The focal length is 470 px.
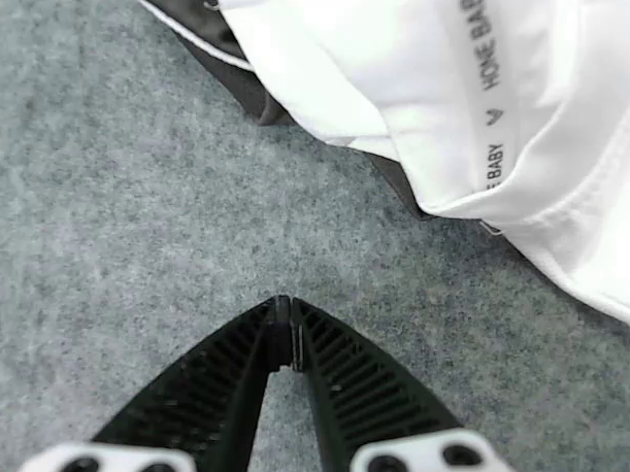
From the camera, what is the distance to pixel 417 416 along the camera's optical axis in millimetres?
85

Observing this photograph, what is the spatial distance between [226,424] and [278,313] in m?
0.040

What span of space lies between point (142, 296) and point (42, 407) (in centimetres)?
4.3

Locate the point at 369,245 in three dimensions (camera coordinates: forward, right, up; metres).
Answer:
(0.135, 0.016, -0.003)

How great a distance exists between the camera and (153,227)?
5.41 inches

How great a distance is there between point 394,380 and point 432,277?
0.047 meters

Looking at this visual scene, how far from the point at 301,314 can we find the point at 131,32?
101mm

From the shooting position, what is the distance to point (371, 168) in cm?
13.7

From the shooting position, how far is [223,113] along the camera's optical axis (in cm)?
14.0

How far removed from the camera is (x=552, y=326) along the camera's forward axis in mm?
131

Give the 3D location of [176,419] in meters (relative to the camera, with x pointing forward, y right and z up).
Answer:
(0.084, -0.025, -0.033)

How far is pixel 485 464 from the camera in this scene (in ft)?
0.237

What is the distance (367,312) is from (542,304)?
0.159 ft

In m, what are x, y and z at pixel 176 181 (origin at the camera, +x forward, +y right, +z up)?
(0.139, -0.041, 0.016)

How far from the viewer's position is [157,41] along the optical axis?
0.469 feet

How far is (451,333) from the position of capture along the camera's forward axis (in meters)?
0.132

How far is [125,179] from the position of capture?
13.9 cm
